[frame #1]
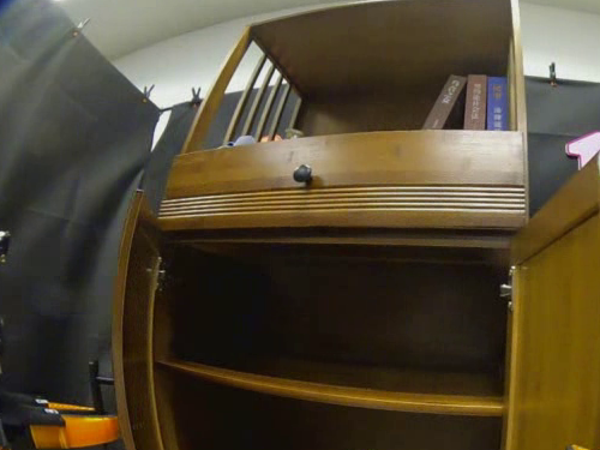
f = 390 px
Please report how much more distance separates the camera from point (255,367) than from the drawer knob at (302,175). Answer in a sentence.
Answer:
That's about 15.8 cm.
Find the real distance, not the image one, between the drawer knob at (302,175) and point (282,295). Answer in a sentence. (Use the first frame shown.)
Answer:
I get 51.7 cm.
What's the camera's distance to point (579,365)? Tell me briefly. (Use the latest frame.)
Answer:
17.0 cm or so.
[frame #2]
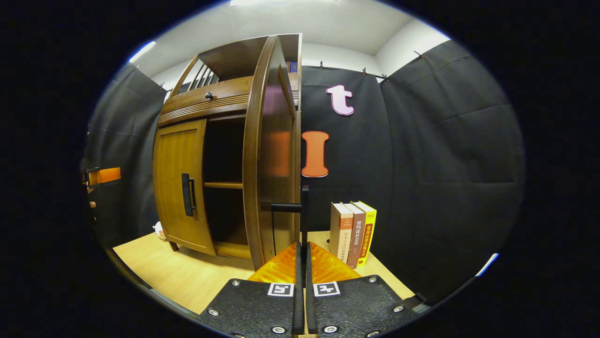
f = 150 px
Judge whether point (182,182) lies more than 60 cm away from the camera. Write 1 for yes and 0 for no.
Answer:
0
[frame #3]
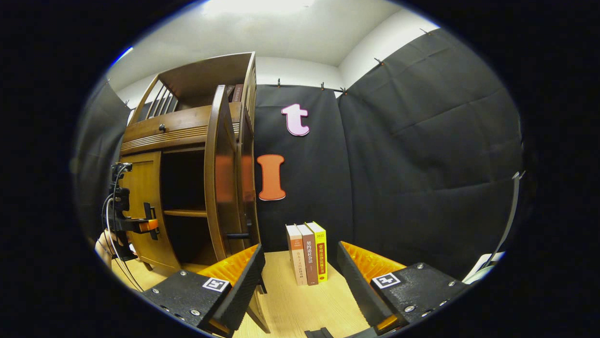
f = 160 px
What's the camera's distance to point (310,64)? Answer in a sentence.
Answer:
It's about 208.0 cm away.
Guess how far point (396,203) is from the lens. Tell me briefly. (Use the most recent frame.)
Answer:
Looks like 75.2 cm.
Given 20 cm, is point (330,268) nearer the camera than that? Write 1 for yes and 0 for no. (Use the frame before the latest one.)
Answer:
1
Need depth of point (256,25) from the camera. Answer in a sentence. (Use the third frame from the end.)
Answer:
It's roughly 87.8 cm from the lens.
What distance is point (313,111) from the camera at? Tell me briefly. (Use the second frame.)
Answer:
Maybe 98.7 cm.
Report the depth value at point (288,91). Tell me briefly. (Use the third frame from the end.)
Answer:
Depth: 111.9 cm.
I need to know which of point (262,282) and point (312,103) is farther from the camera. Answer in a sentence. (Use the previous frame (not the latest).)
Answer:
Point (312,103) is more distant.
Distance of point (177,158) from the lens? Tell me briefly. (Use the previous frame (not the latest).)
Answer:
40.0 cm.
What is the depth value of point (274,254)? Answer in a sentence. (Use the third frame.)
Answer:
I'd say 86.2 cm.
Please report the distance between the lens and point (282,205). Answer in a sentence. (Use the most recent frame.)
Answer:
That's 100.7 cm.
